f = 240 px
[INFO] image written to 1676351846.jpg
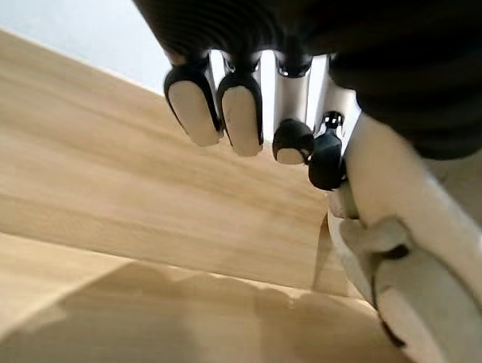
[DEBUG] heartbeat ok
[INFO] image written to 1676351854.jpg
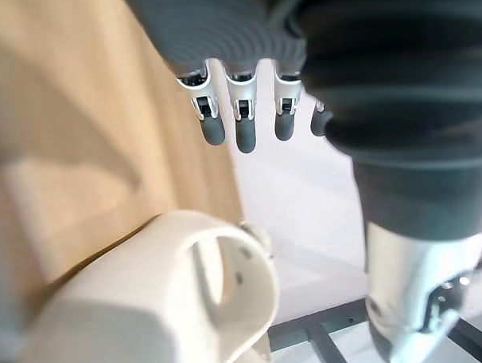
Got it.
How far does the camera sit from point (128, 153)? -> 15.7 centimeters.
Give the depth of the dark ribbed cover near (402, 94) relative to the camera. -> 3.8 centimeters.
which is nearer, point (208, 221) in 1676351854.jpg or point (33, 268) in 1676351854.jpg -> Point (33, 268) in 1676351854.jpg.
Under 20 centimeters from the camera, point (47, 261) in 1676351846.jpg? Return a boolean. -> True
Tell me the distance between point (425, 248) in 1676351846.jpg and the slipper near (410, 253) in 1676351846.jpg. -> 0.4 centimeters.
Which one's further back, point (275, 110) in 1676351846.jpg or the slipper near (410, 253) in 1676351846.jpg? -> Point (275, 110) in 1676351846.jpg.
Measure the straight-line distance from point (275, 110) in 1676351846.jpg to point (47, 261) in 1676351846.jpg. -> 10.5 centimeters.
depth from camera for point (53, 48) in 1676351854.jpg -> 10.7 centimeters.
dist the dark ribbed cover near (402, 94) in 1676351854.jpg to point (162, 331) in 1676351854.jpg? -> 10.0 centimeters.
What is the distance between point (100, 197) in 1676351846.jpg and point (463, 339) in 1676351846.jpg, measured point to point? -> 12.9 centimeters.
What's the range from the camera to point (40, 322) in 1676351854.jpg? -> 5.7 centimeters.
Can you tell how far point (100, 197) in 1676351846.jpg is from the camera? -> 10.1 centimeters.
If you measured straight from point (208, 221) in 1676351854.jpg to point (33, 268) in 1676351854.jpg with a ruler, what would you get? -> 8.6 centimeters.
